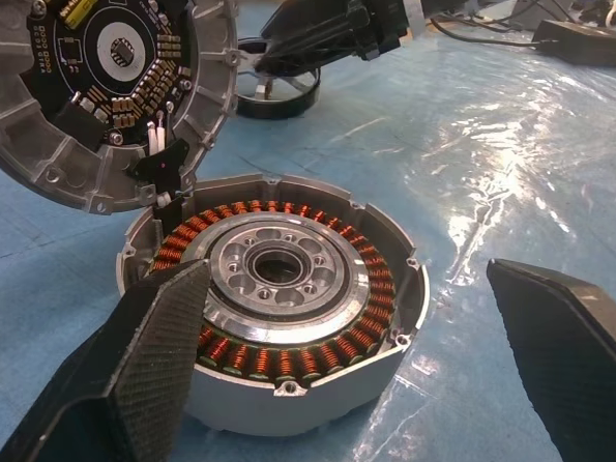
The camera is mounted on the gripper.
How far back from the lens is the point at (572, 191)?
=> 28.1 cm
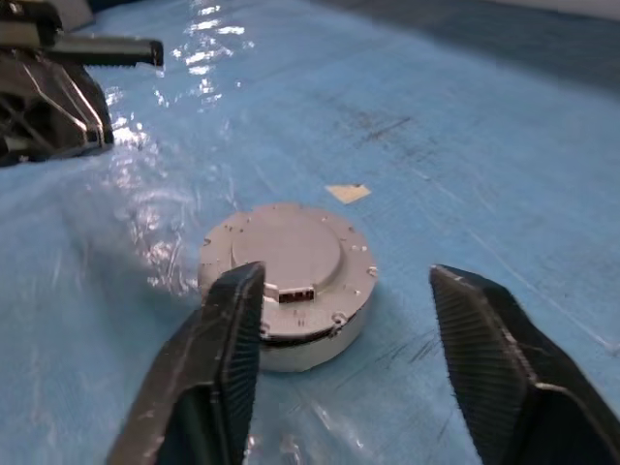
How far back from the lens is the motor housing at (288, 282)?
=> 17.9 cm
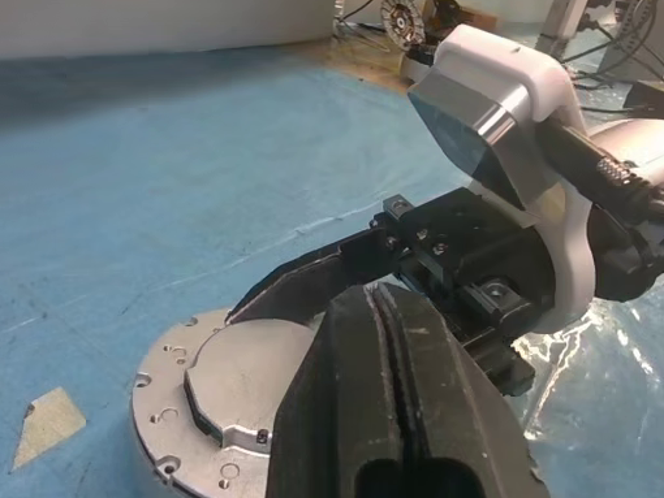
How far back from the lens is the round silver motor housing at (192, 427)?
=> 15.7 cm
